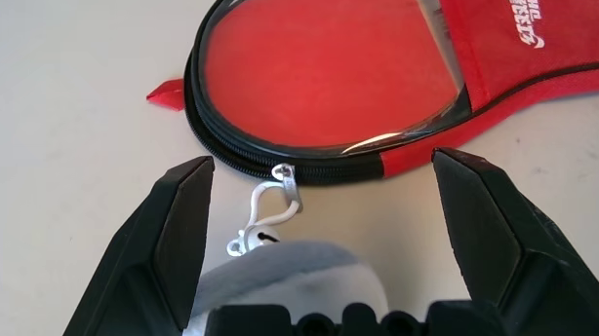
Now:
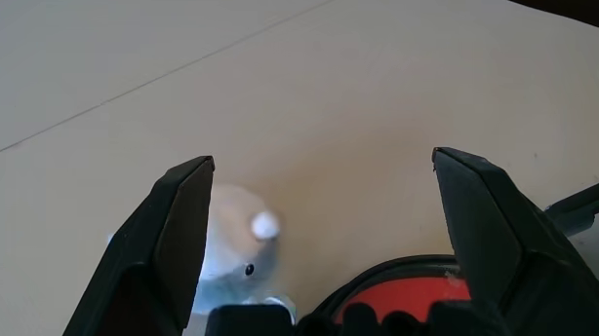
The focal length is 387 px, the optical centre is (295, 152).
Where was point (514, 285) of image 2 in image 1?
on the gripper
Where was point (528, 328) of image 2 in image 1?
on the gripper
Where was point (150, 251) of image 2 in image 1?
on the gripper
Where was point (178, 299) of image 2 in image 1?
on the gripper
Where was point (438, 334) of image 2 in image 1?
on the gripper
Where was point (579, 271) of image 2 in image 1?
on the gripper
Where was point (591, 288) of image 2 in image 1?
on the gripper
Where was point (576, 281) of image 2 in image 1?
on the gripper
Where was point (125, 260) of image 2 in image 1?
on the gripper
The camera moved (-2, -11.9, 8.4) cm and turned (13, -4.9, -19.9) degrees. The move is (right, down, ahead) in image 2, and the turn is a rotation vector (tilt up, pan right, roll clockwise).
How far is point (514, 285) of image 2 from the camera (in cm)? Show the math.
Same point in image 1: it moves with the camera, so can't triangulate
Depth by eye ~ 7.6 cm
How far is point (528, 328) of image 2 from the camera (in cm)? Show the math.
Same point in image 1: it moves with the camera, so can't triangulate
Depth by eye ~ 7.6 cm
